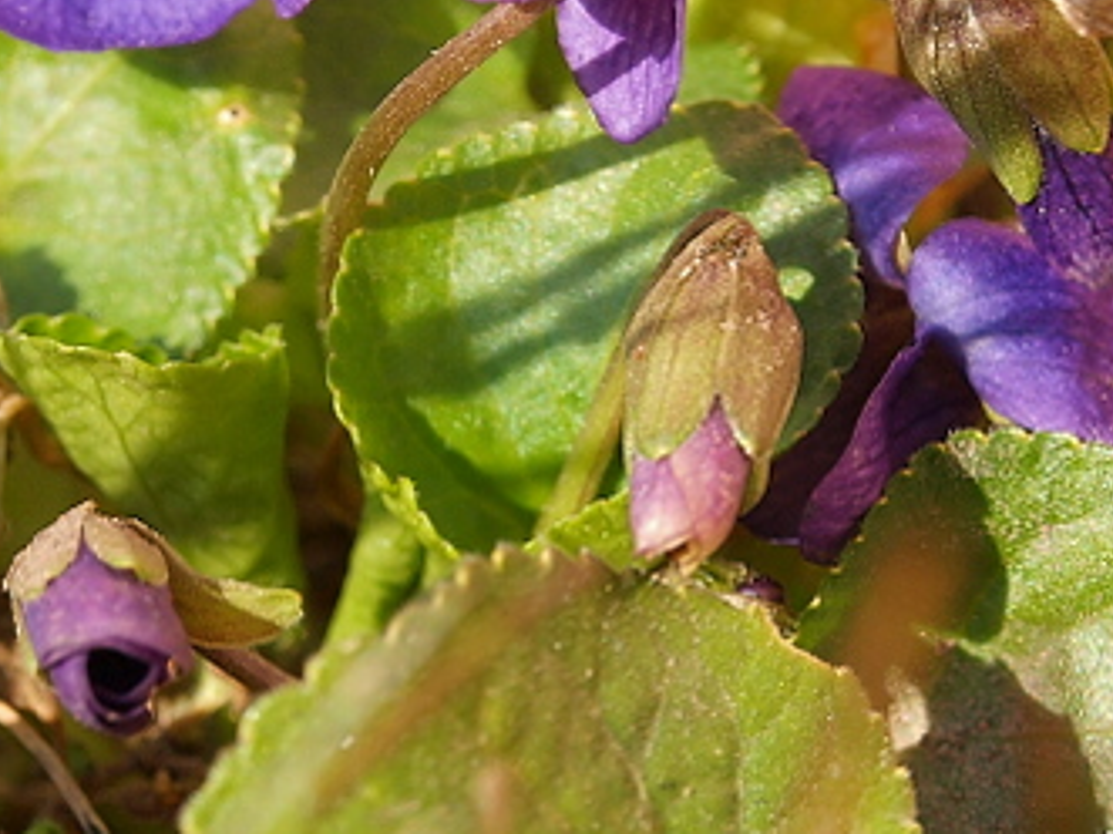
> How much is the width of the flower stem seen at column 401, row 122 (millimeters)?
1mm
